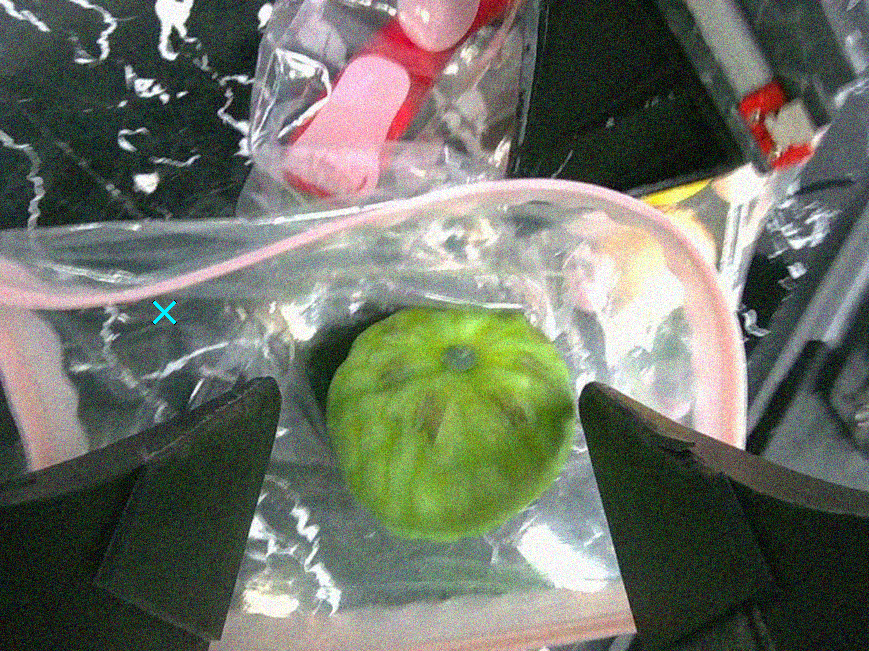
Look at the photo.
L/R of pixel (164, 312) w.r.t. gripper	left
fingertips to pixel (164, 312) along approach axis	3.1 cm
